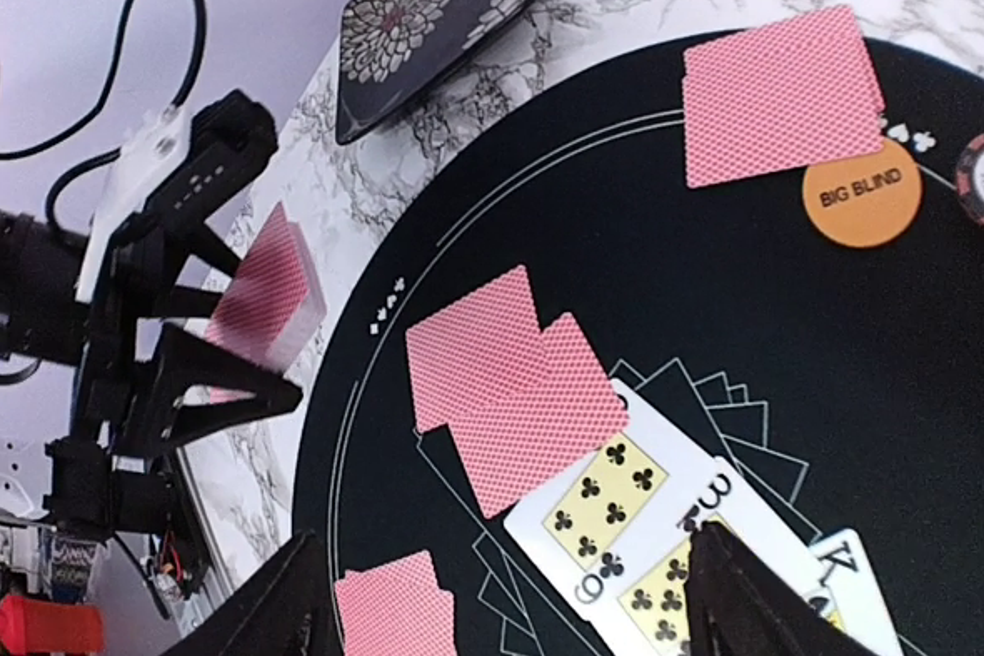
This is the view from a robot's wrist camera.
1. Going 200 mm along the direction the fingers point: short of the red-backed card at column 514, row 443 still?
No.
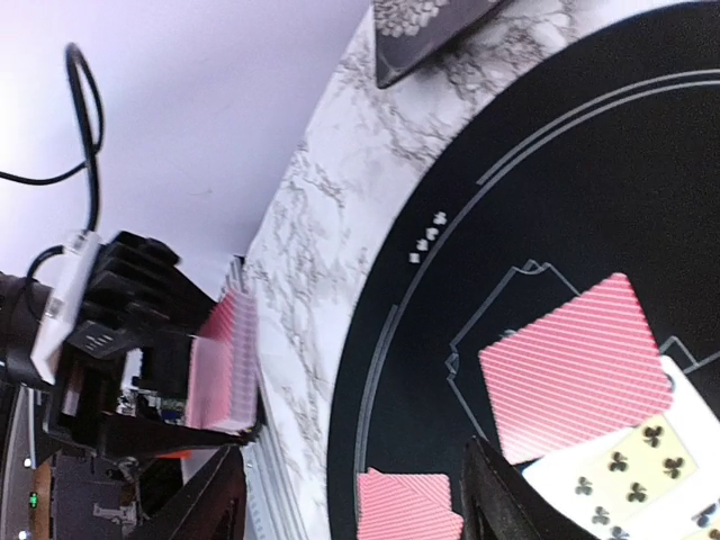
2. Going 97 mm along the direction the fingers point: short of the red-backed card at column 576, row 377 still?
No.
